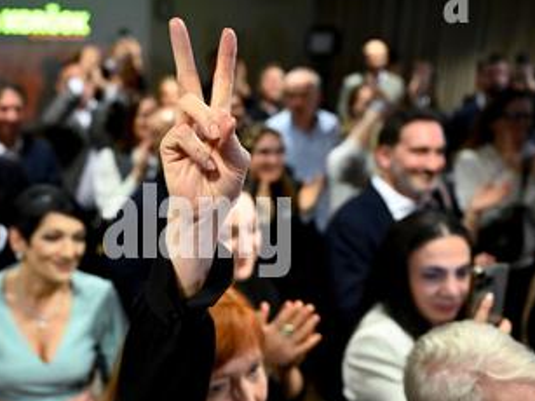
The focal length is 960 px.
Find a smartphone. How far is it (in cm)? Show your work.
Position in the image: (492, 286)
Edges: (490, 265), (490, 321)
Size in pixels = 321 − 265 = 56 px
True size ≈ 9.3 cm
Depth = focal length × true size ÷ size in pixels = 960 × 9.3 ÷ 56 = 159.4 cm
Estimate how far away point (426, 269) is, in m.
1.702
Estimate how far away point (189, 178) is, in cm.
106.6
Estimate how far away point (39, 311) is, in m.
1.823
